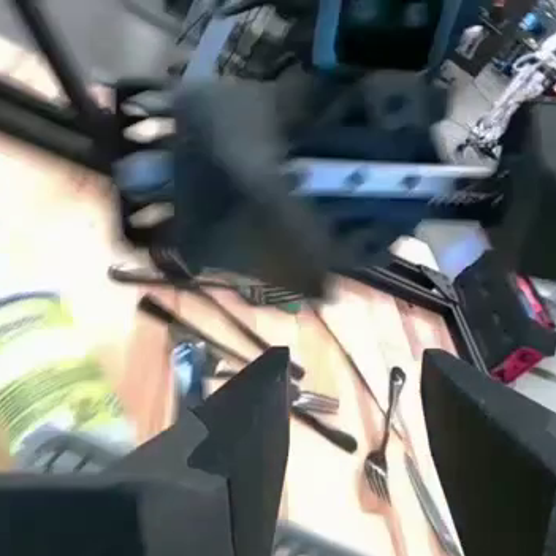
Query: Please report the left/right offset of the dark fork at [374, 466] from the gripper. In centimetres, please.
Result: right: 4.7
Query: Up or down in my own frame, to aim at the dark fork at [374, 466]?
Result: down
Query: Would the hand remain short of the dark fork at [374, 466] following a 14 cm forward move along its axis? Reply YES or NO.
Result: YES
